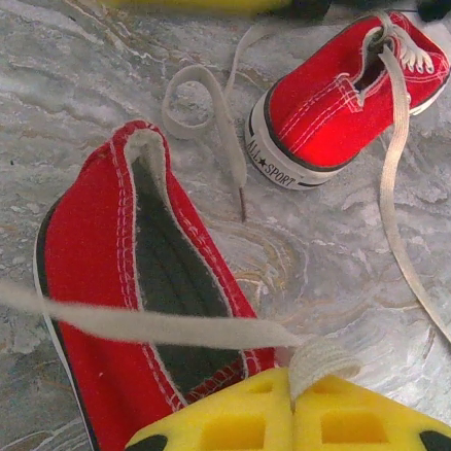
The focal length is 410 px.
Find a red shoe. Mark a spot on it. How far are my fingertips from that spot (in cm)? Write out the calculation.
Where the fingertips would meet: at (288, 391), depth: about 9.3 cm
Red shoe: at (309, 126), depth: about 20.4 cm
Ahead = object depth - fingertip depth = 20.4 - 9.3 = 11.1 cm
Right of the fingertips: about 1.2 cm
Down from the fingertips: about -9.2 cm
Distance = sqrt(ahead^2 + right^2 + down^2) = sqrt(11.1^2 + 1.2^2 + (-9.2)^2) = 14.5 cm
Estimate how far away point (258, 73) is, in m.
0.275
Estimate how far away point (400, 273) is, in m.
0.270
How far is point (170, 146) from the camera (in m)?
0.217
